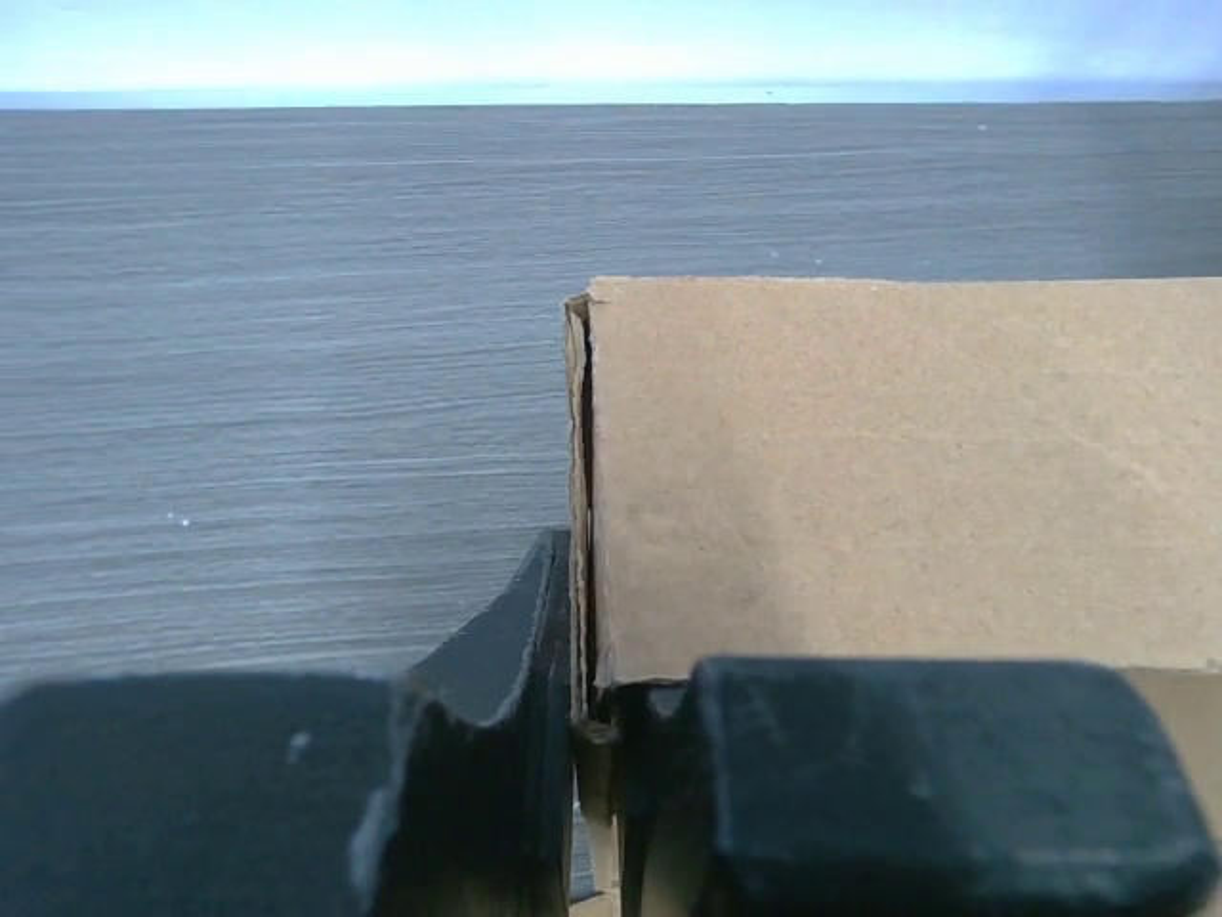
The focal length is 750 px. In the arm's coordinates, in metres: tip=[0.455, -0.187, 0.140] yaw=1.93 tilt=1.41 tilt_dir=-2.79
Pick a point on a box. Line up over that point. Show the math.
Box: pixel (825, 467)
Spot straight below the gripper: (595, 554)
Gap right in the image ≈ 0.024 m
Gap up in the image ≈ -0.015 m, ignoring height (the point only appears above the landing spot because of the viewpoint)
Image right, in the arm's axes = (cos(yaw), sin(yaw)) = (cos(1.93), sin(1.93)) = (-0.352, 0.936)
Image up, in the arm's axes = (-sin(yaw), cos(yaw)) = (-0.936, -0.352)
Move = gap right × image right + gap up × image up = 0.024 × (-0.352, 0.936) + (-0.015) × (-0.936, -0.352) = (0.006, 0.028) m
Goal = tip + move = (0.455, -0.187) + (0.006, 0.028) = (0.461, -0.159) m
Distance to move = √(0.006² + 0.028²) = 0.029 m
Lined up already (within 0.02 m)? 0.029 ≥ 0.02, so no
